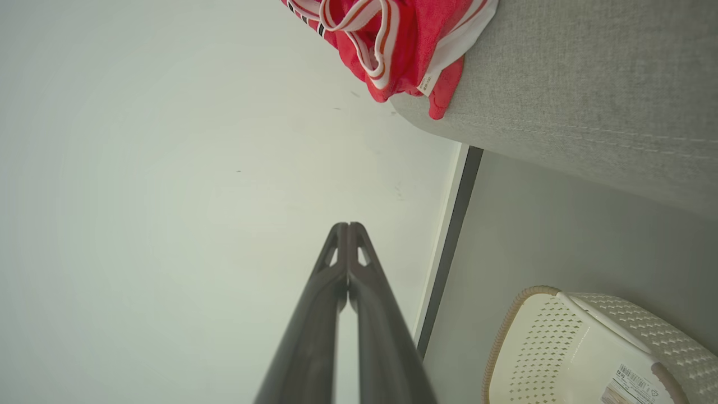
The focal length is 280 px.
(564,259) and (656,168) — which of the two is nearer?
(656,168)

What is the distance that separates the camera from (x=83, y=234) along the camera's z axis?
60.4cm

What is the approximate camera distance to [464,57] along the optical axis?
0.716 feet

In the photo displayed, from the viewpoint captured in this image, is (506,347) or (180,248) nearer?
(506,347)

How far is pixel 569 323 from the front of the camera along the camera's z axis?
422 millimetres

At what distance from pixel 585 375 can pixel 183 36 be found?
36.80 inches

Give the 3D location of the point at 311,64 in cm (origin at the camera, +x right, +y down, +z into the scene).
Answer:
(-9.8, -32.2, 54.1)

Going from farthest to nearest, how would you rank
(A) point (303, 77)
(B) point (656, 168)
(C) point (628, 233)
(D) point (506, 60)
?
1. (A) point (303, 77)
2. (C) point (628, 233)
3. (D) point (506, 60)
4. (B) point (656, 168)

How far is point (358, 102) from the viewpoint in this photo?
58.7 centimetres

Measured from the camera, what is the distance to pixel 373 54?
7.57 inches

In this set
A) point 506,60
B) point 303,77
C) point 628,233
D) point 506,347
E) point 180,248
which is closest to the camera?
point 506,60

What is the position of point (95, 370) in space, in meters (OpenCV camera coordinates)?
(-0.813, 0.449, 0.783)

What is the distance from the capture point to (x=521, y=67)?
0.17m

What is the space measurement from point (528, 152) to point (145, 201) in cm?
73.0

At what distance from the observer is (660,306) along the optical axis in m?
0.35

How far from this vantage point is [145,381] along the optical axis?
837mm

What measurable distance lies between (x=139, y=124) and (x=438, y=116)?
1.942 feet

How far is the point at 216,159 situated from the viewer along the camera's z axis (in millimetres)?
591

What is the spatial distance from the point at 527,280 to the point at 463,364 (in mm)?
351

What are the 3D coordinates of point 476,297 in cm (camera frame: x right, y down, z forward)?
(31.4, 19.8, 72.8)

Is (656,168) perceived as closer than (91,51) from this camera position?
Yes

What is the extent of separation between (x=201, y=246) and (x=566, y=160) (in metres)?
0.74

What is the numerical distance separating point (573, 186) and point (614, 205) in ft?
0.25
